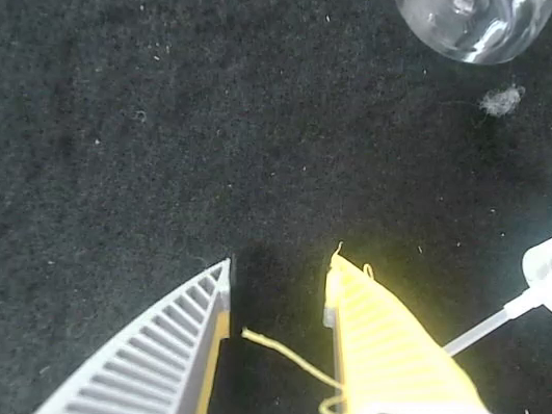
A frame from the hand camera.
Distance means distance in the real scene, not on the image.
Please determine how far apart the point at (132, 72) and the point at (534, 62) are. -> Around 12.9 centimeters
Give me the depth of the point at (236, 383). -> Around 13.3 centimeters
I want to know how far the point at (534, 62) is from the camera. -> Around 15.5 centimeters
